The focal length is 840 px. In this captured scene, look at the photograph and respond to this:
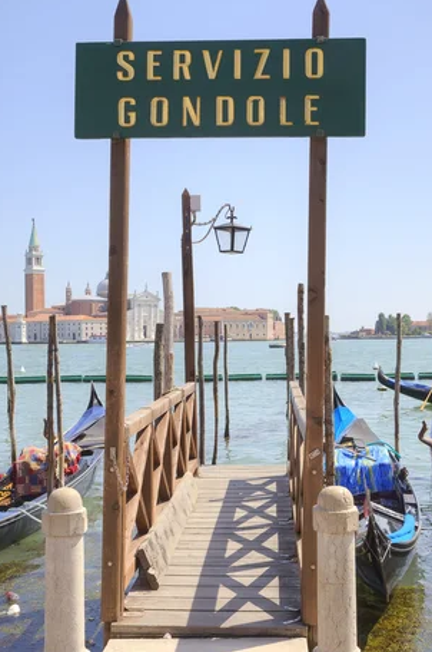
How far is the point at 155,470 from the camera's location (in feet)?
16.0

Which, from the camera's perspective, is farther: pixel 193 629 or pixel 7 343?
pixel 7 343

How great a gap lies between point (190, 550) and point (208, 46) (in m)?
2.92

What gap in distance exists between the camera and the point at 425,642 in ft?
20.4

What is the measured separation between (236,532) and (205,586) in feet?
4.05

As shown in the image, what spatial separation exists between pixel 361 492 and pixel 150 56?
5.97 metres

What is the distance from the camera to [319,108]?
142 inches

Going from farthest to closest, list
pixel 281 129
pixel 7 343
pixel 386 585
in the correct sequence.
pixel 7 343
pixel 386 585
pixel 281 129

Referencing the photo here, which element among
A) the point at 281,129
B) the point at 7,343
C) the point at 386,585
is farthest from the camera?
the point at 7,343

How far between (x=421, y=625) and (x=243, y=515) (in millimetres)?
1839

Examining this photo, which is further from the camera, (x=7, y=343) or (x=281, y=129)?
(x=7, y=343)

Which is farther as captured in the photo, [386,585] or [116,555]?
[386,585]

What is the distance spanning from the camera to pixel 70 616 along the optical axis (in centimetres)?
309

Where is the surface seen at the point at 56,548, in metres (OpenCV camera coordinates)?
(-0.59, 0.83, 3.08)

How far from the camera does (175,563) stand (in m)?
4.73

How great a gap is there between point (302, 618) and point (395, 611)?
361cm

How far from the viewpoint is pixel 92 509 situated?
11904 mm

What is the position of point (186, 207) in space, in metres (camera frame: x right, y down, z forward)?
(-0.28, -1.11, 7.87)

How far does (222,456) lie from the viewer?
18.3m

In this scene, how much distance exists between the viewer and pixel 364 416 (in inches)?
1045

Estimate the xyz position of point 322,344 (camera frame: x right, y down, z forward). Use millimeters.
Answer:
(463, 81, 3648)

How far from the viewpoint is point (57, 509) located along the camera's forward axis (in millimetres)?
3089

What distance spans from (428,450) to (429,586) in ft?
35.8
